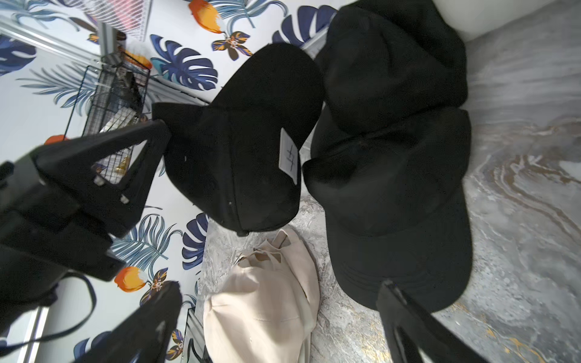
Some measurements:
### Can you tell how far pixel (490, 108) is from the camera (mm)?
213 mm

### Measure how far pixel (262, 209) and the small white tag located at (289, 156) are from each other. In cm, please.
6 cm

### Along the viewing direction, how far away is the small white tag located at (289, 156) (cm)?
23 cm

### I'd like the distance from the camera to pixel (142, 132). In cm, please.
19 cm

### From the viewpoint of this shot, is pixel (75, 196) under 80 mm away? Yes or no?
no

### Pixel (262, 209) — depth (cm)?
22 cm

